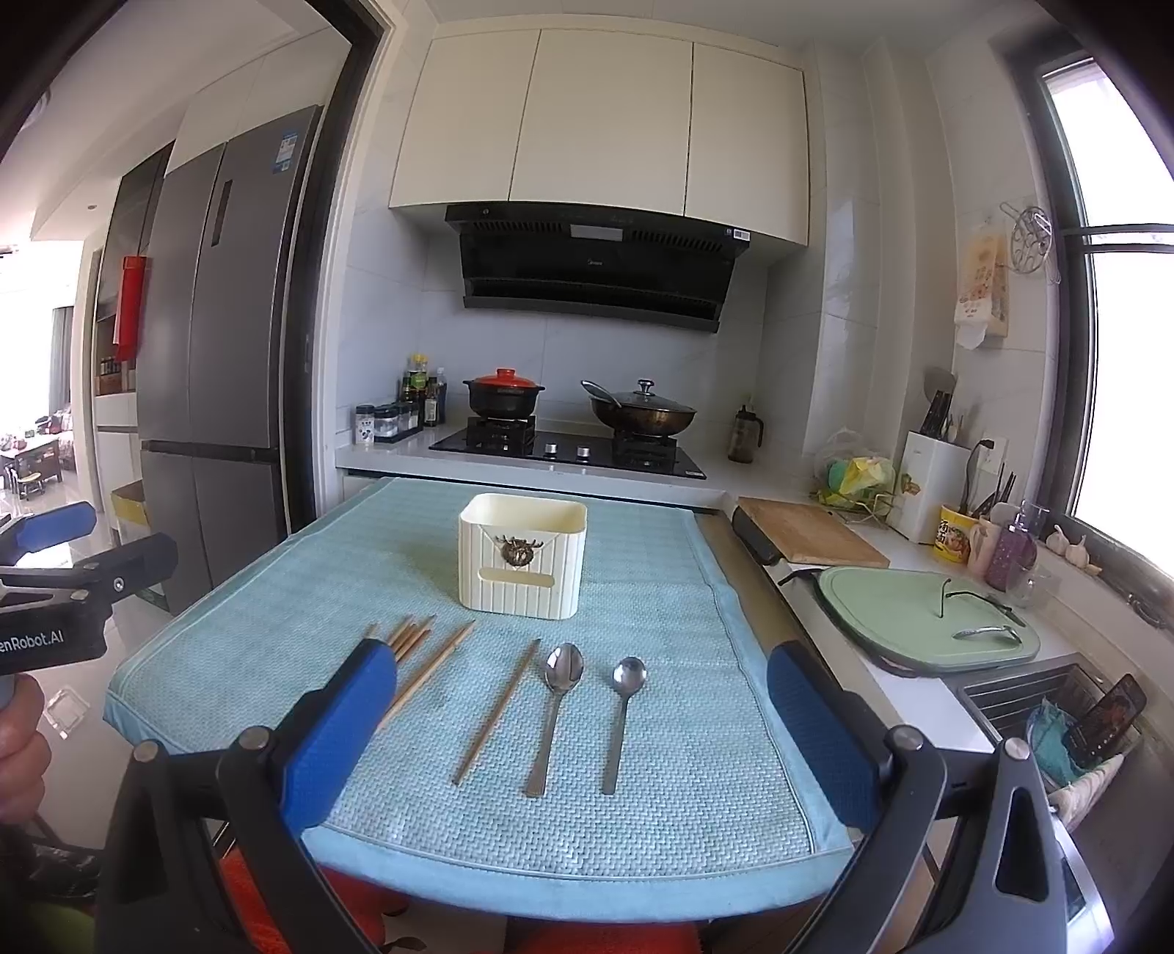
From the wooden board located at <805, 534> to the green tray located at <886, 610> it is 27 centimeters.
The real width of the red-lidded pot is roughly 21 centimeters.
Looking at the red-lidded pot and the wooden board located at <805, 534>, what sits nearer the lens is the wooden board.
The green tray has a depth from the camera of 50 centimeters.
